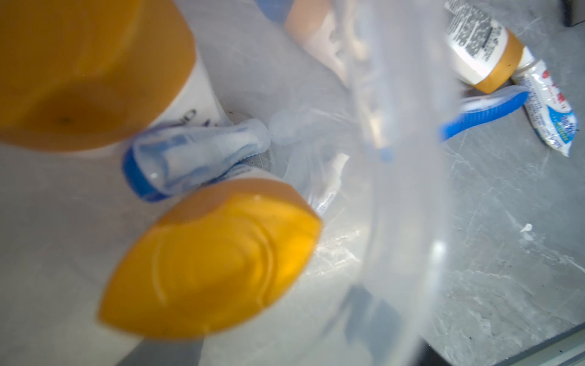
1. Tell me if the surface at (494, 264) is beyond 140mm from the camera.
Yes
2. Can you estimate how far the surface at (125, 198) is from the surface at (494, 264), in mm? Just the number.
322
3. Please tell me the depth of the surface at (253, 352) as seen from the camera. In mm, please. Just the number.
167
